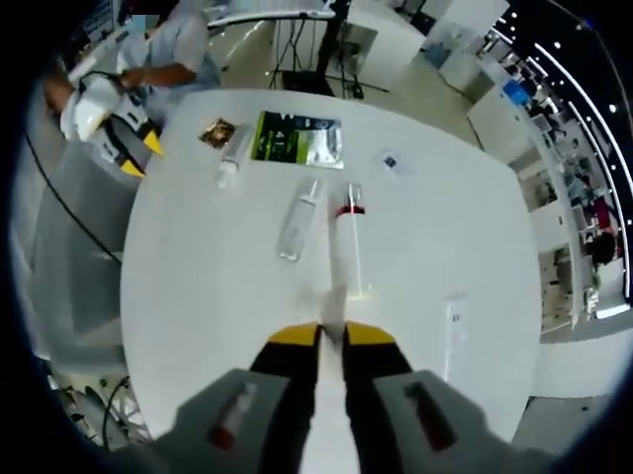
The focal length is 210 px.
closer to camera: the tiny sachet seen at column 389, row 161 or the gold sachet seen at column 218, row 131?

gold sachet

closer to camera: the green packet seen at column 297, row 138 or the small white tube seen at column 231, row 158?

small white tube

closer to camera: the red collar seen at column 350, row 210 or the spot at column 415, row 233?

red collar seen at column 350, row 210

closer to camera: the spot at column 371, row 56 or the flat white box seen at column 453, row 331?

flat white box seen at column 453, row 331

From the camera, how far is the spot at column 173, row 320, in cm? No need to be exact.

21

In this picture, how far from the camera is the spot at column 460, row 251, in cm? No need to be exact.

37

